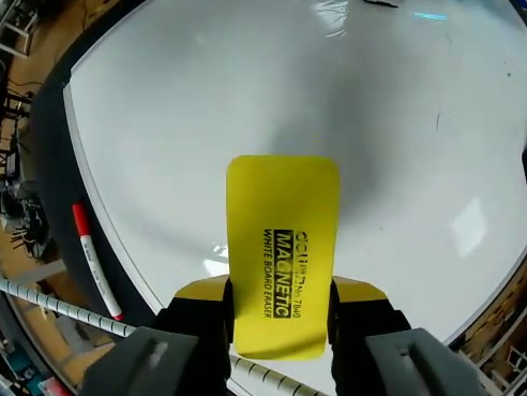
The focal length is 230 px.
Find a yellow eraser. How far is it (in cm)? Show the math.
Location: (283, 198)
Edges: (229, 257), (332, 257)
Span in the image = 332 - 229 = 103 px
True span ≈ 4.8 cm
Depth = focal length * true span / span in the image = 230 * 4.8 / 103 = 10.7 cm
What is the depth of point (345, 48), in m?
0.178
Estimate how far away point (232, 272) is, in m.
0.100
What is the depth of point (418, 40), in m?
0.177
